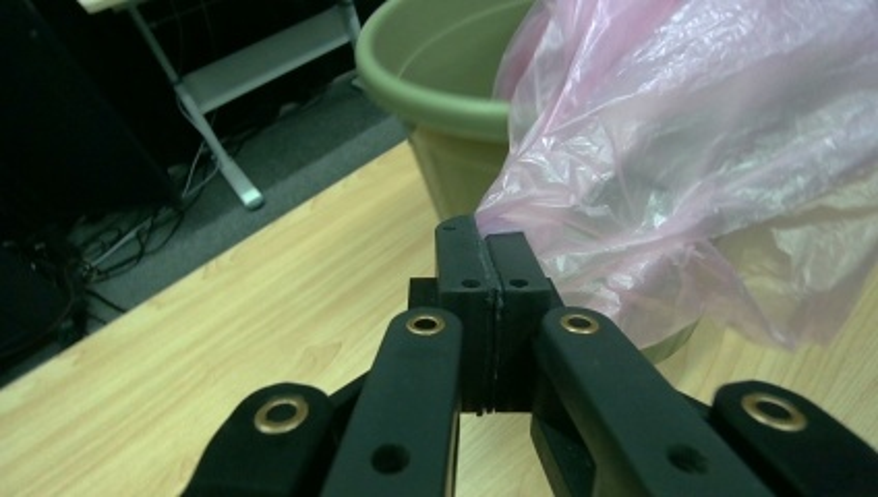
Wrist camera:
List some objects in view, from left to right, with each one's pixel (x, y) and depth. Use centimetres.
1. black cable: [235, 143], 196.5 cm
2. green plastic bin: [433, 65], 27.5 cm

